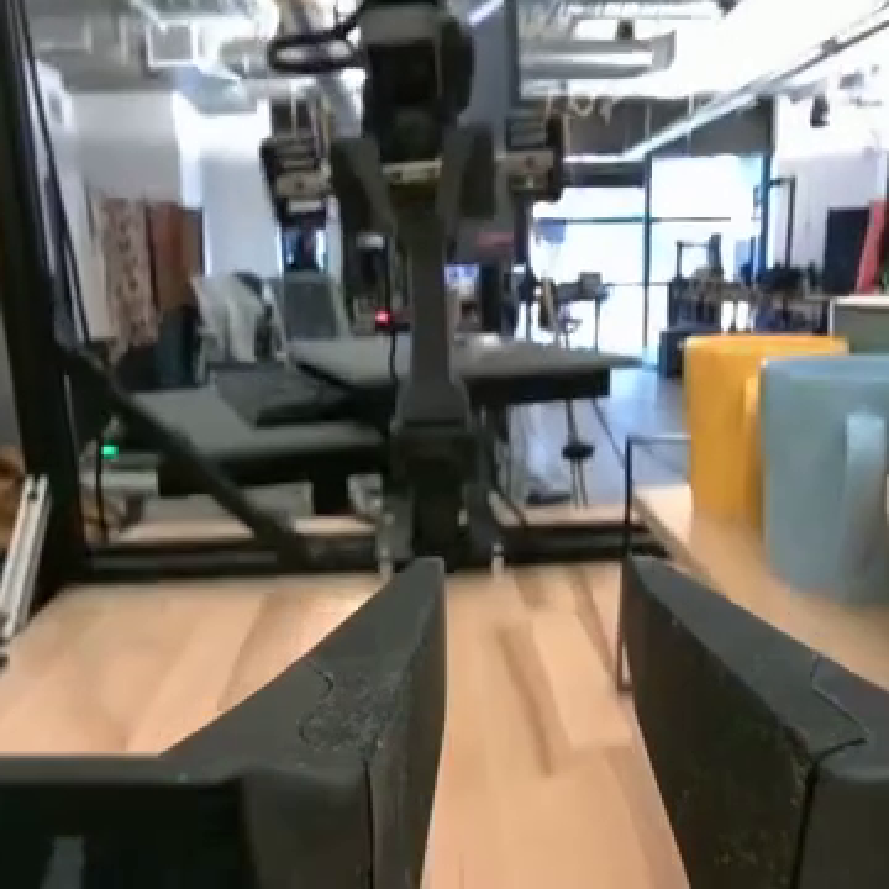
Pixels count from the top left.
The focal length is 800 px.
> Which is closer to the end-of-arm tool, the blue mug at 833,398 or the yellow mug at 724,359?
the blue mug
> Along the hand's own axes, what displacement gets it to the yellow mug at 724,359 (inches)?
right: 5.1 inches; down: 2.0 inches; forward: 13.0 inches
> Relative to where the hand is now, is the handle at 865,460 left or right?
right
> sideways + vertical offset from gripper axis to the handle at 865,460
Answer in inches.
right: 5.5 inches; down: 2.1 inches
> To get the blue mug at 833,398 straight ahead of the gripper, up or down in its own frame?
down
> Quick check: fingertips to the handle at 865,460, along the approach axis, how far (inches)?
7.3 inches
